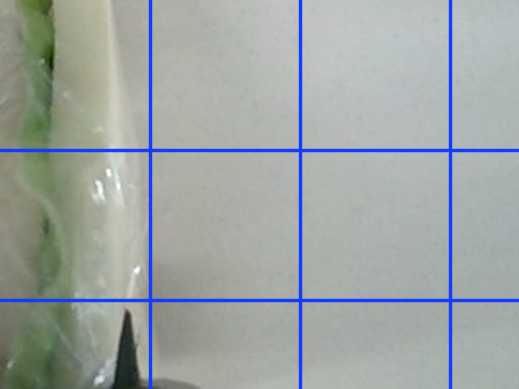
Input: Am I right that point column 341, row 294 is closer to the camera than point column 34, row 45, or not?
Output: no
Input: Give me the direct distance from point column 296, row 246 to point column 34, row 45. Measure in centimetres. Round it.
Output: 11
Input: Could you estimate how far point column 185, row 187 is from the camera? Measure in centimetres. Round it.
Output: 20
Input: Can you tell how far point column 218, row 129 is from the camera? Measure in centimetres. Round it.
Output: 20
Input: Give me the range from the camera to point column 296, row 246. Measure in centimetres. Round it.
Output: 22
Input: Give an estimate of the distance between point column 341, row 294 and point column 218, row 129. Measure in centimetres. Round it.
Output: 6
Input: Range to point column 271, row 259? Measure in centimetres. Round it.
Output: 22
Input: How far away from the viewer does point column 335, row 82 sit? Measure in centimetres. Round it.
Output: 20
